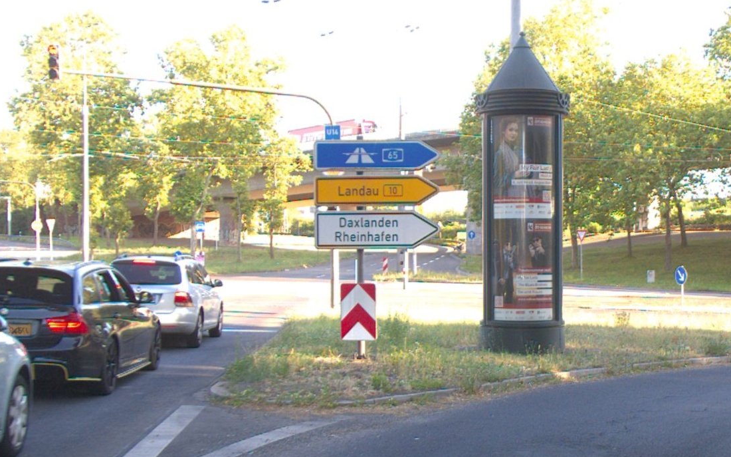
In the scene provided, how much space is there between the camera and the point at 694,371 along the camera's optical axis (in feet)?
58.5

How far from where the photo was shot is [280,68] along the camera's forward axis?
258 ft

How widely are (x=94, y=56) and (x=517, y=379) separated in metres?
68.9

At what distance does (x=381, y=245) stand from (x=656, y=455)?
623 cm

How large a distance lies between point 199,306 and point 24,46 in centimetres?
6676

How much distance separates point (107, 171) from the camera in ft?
267

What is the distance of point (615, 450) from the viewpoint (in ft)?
31.9

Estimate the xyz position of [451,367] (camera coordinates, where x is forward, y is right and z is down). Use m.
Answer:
(14.16, 1.14, 1.75)

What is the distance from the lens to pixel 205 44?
82070 mm

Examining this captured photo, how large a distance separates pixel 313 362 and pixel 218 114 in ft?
213

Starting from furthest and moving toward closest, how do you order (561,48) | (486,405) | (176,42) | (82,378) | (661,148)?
1. (176,42)
2. (561,48)
3. (661,148)
4. (486,405)
5. (82,378)

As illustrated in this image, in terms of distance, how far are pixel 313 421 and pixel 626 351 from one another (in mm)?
9476

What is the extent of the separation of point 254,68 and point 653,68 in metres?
29.1

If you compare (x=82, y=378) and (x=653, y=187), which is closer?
(x=82, y=378)

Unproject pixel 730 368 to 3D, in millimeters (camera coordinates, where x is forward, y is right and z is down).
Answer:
(18463, 6453, 2354)

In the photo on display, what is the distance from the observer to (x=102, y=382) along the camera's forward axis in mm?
11764

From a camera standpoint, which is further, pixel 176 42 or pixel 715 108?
pixel 176 42

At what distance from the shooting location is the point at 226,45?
77917 mm

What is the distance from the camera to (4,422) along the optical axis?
799cm

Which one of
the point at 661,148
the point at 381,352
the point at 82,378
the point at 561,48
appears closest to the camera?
the point at 82,378

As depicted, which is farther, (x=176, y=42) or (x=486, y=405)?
(x=176, y=42)

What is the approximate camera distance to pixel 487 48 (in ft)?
228

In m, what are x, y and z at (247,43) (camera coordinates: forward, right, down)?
(80.23, -8.54, -12.83)
